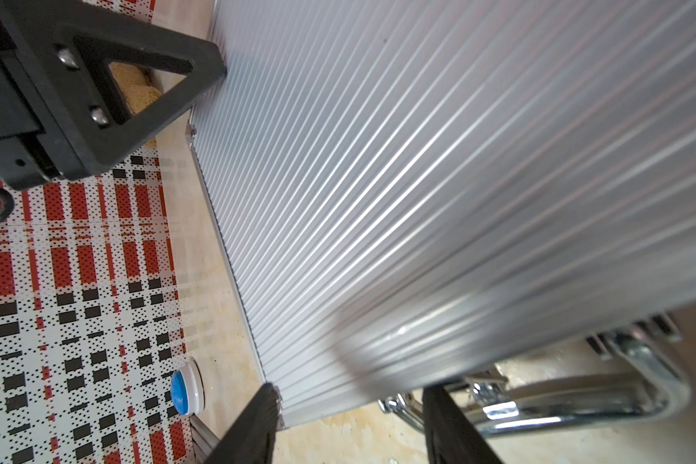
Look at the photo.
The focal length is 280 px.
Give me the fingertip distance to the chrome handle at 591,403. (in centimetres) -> 8.5 cm in a straight line.
